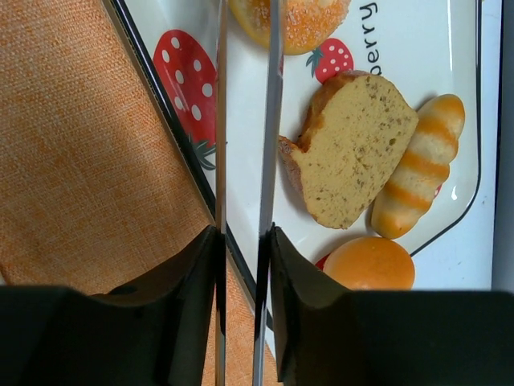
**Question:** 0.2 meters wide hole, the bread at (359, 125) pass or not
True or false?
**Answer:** True.

